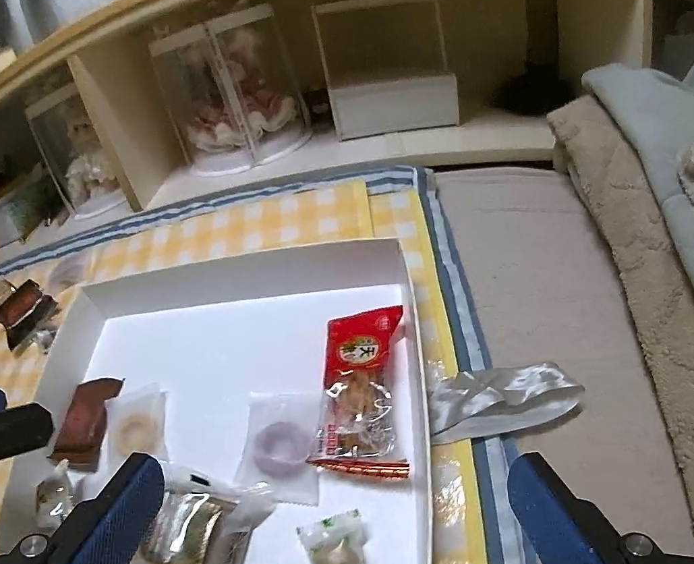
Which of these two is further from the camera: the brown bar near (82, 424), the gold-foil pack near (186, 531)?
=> I think the brown bar.
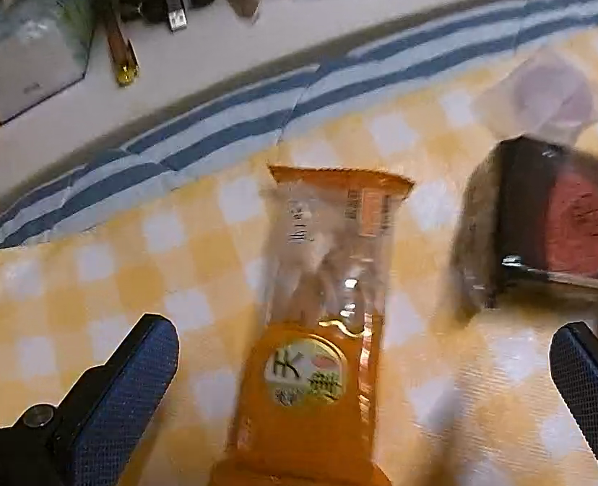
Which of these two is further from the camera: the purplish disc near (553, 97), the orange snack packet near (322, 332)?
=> I think the purplish disc.
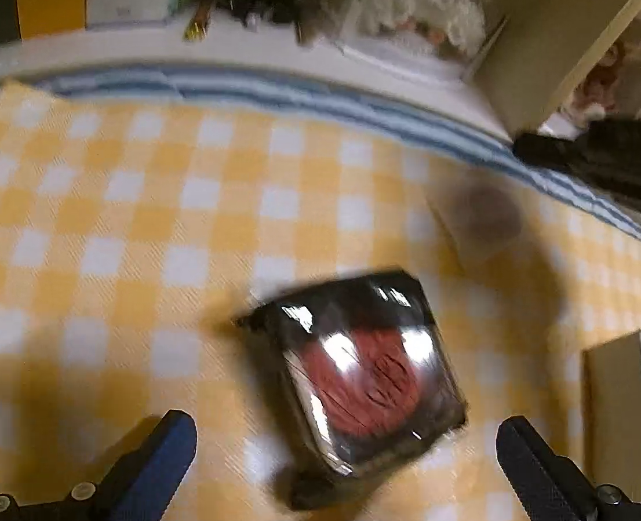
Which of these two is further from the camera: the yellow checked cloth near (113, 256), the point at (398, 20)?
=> I think the point at (398, 20).
